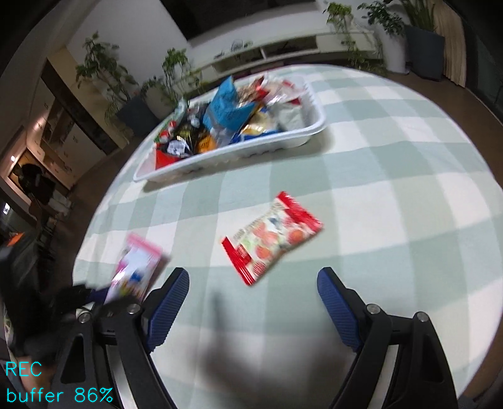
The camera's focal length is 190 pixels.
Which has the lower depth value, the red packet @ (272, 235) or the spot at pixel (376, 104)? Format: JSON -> {"estimate": "red packet @ (272, 235)"}
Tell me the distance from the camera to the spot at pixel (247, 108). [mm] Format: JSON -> {"estimate_mm": 181}
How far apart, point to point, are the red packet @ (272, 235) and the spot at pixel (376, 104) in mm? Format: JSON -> {"estimate_mm": 234}
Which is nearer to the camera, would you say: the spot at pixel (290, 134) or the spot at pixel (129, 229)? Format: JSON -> {"estimate": "spot at pixel (290, 134)"}
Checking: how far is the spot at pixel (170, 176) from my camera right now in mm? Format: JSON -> {"estimate_mm": 240}
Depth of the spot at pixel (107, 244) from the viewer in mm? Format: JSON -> {"estimate_mm": 241}
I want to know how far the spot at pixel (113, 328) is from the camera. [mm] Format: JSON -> {"estimate_mm": 57}
